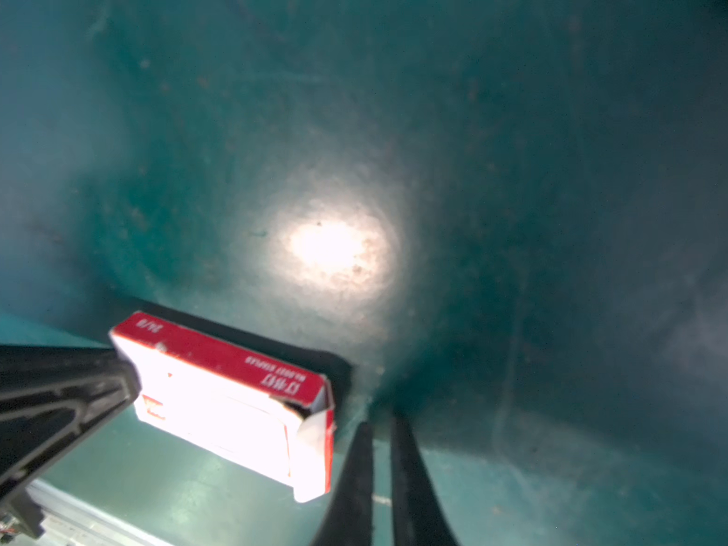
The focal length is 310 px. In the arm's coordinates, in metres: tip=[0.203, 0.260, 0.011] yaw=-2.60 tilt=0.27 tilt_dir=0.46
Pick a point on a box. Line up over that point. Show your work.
Box: at (217, 402)
Spot straight below the gripper: (376, 425)
Gap right in the image ≈ -0.044 m
Gap up in the image ≈ 0.010 m
Image right, in the arm's axes = (cos(yaw), sin(yaw)) = (cos(-2.60), sin(-2.60)) = (-0.857, -0.516)
Image up, in the arm's axes = (-sin(yaw), cos(yaw)) = (0.516, -0.857)
Move = gap right * image right + gap up * image up = -0.044 * (-0.857, -0.516) + 0.010 * (0.516, -0.857) = (0.043, 0.014) m
New position = tip + move = (0.203, 0.260) + (0.043, 0.014) = (0.246, 0.274) m
Length of the move = sqrt(0.043^2 + 0.014^2) = 0.045 m
Lined up to begin with (within 0.02 m)? 0.045 >= 0.02, so no
